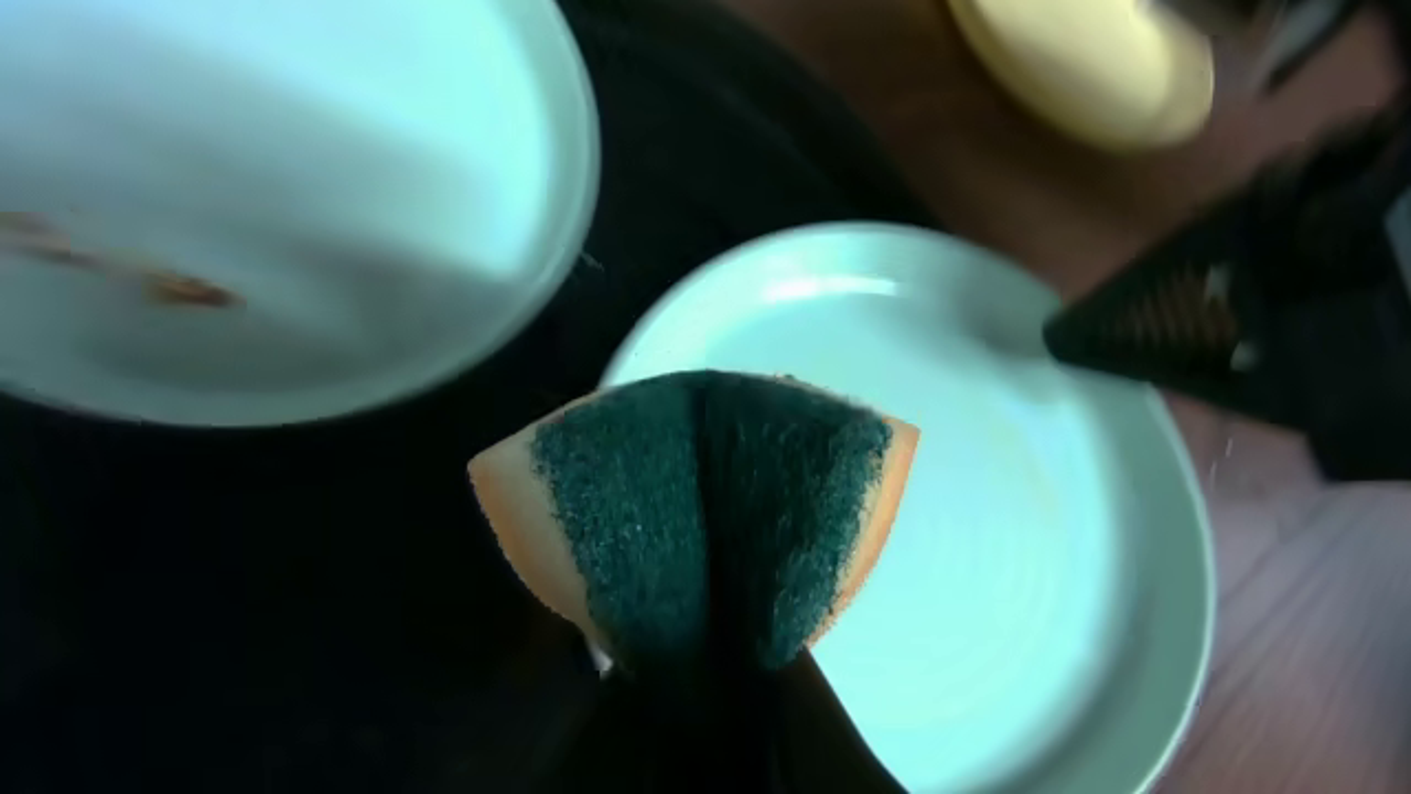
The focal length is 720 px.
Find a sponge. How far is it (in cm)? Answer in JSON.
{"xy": [688, 499], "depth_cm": 7.8}
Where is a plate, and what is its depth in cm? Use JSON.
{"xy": [1010, 653], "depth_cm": 22.6}
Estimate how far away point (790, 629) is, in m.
0.074
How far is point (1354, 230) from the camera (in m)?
0.144
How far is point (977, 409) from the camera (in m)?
0.245
